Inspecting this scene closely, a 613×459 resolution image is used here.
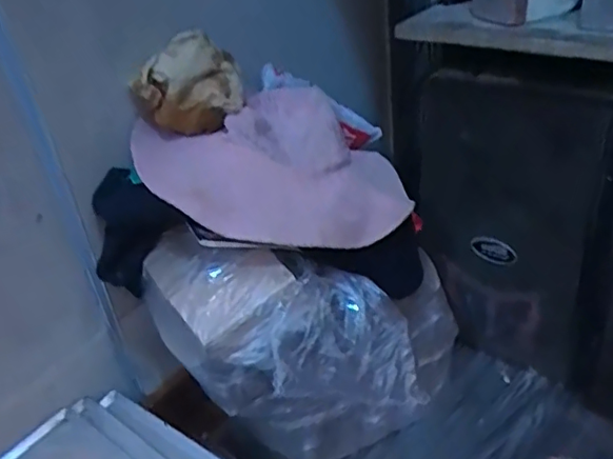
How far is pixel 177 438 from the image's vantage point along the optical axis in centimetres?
77.6

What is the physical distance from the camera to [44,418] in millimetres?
793

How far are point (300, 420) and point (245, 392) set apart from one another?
0.135m

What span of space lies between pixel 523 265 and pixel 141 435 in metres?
0.563

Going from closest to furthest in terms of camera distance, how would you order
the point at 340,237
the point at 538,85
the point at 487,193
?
the point at 340,237, the point at 538,85, the point at 487,193

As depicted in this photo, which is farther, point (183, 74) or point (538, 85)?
point (538, 85)

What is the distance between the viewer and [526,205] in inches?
33.05

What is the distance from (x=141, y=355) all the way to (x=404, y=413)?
15.86 inches

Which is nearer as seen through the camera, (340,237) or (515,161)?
(340,237)

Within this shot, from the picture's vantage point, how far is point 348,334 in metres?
0.689

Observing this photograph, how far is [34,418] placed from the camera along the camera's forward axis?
0.777m

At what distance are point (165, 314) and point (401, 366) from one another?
11.54 inches

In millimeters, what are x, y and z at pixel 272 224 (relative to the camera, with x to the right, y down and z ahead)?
(-36, -5, 657)

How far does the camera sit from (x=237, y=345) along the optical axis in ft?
2.124

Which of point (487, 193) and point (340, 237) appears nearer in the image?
point (340, 237)

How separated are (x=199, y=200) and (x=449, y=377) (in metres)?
0.597

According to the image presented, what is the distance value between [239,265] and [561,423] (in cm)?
55.6

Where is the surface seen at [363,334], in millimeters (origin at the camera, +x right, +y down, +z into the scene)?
(65, 119, 704)

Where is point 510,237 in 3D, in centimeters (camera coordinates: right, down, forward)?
(28.6, 1.1, 87.2)

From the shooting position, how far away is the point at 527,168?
32.16 inches

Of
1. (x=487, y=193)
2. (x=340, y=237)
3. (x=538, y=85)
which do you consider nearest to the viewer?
(x=340, y=237)

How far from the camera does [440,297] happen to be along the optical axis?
0.851m

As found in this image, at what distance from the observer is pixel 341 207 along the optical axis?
27.38 inches
